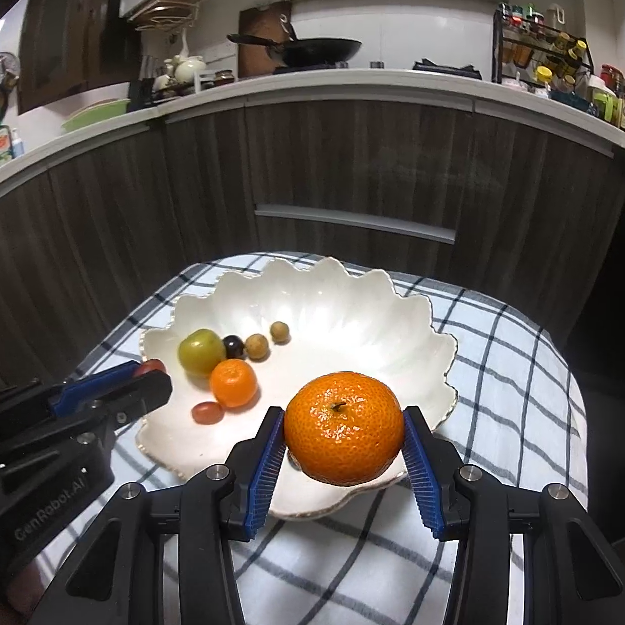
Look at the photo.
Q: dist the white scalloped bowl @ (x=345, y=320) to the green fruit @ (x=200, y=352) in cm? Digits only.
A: 16.0
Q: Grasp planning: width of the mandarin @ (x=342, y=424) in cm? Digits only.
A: 4.2
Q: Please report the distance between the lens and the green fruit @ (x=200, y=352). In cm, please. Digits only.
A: 26.3
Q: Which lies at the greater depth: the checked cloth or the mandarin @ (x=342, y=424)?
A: checked cloth
